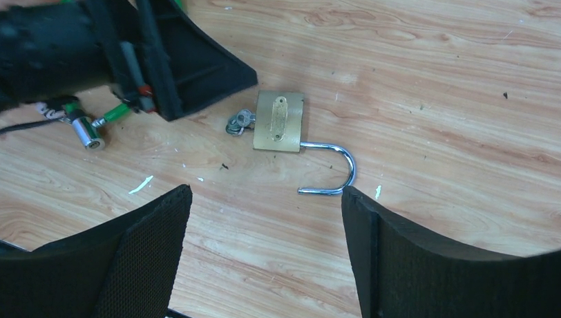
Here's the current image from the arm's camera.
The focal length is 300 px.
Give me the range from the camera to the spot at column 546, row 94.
30.8cm
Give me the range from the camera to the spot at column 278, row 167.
32.5cm
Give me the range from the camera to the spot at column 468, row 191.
29.8cm
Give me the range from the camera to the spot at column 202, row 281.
31.1cm
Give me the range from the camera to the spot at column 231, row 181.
32.8cm
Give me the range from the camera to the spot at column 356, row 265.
12.3cm
